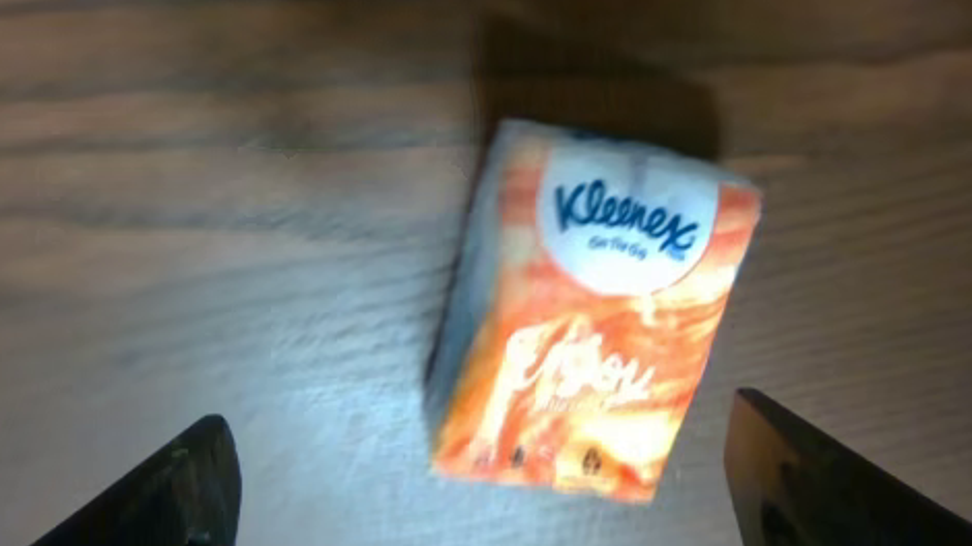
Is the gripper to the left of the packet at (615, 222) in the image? yes
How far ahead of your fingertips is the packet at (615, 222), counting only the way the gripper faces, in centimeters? 4.0
